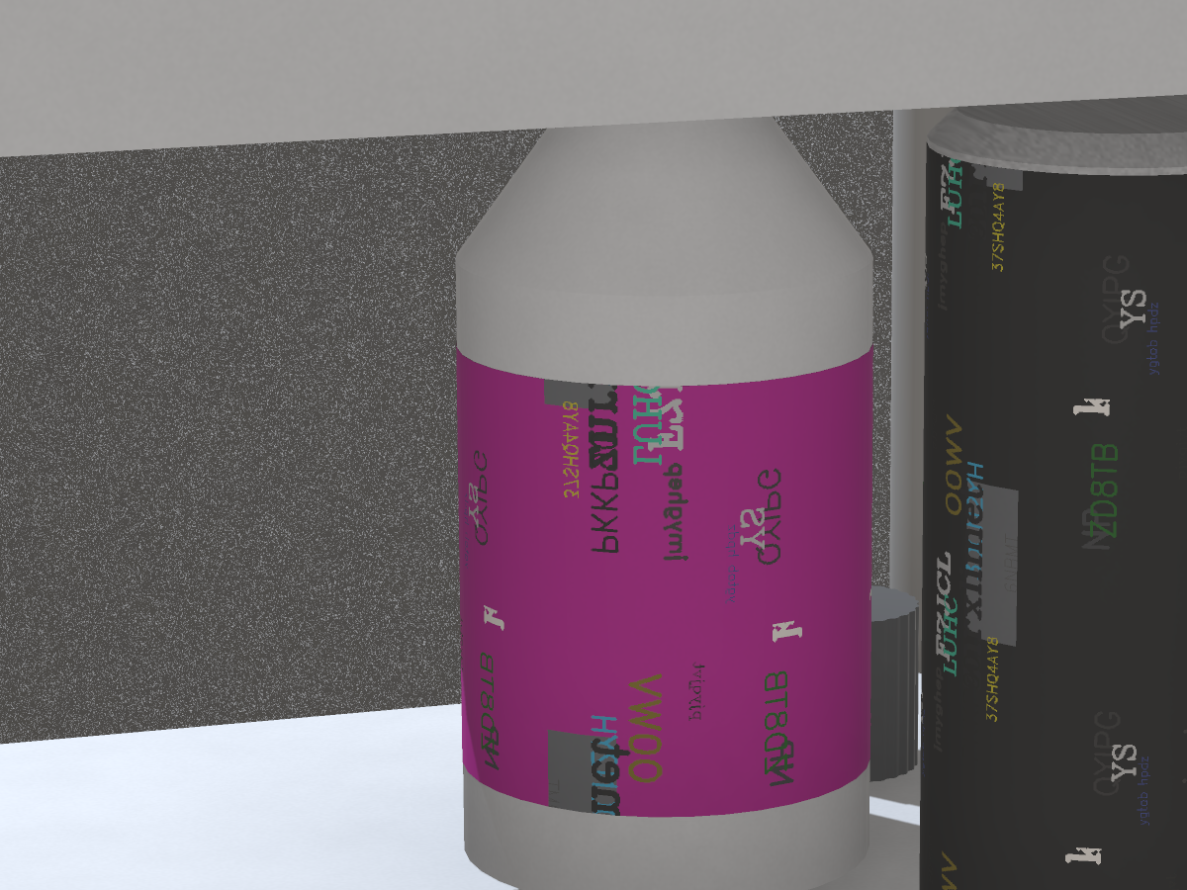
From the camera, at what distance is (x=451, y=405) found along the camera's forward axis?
348.4 centimetres

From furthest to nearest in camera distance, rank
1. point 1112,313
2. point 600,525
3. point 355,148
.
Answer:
point 355,148 > point 600,525 > point 1112,313

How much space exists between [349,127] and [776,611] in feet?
0.763

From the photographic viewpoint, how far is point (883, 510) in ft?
10.876

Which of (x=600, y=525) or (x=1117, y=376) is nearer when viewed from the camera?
(x=1117, y=376)

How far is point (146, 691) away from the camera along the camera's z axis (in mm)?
3687

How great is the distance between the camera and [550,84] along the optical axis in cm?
48.6

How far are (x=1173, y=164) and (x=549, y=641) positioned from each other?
0.147 metres

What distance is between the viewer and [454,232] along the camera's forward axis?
3450 millimetres

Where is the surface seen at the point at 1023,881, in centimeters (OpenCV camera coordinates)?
(6.0, 6.1, 62.8)

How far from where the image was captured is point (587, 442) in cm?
69.0

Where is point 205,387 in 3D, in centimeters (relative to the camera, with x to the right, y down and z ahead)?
(-31.1, -4.6, 359.6)

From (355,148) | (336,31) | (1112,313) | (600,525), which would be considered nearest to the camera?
(336,31)

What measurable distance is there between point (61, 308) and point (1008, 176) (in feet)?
10.114

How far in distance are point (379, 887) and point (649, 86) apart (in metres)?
0.255

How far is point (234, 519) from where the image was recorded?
11.837ft

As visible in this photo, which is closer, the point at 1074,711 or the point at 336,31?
the point at 336,31

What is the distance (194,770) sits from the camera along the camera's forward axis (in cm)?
77.8

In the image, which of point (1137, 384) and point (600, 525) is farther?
point (600, 525)

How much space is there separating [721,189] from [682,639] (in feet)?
0.229

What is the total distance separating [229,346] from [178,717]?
0.322 m

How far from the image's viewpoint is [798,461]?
696 millimetres

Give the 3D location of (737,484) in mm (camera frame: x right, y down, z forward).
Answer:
(22, 6, 691)
